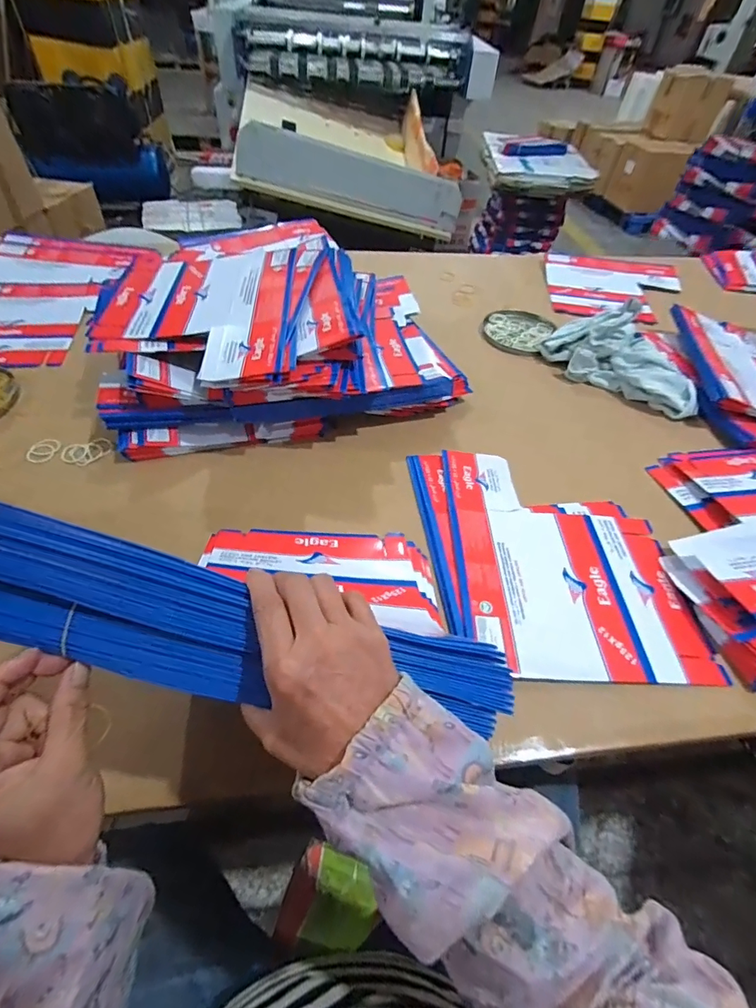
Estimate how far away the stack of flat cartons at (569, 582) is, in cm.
57.8
